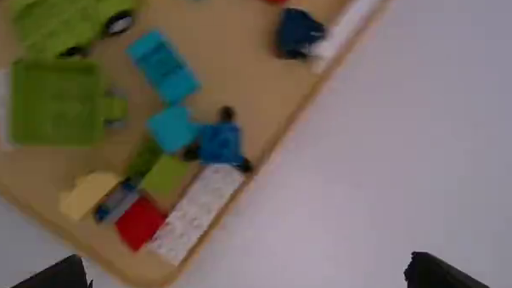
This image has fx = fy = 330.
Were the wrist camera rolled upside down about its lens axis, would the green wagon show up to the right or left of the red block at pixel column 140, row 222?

right

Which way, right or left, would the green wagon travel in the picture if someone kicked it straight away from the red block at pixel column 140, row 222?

left

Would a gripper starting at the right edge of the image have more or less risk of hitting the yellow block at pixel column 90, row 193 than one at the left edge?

less

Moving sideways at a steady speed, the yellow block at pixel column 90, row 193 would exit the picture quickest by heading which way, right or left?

left

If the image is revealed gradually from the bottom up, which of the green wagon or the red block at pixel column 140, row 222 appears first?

the red block

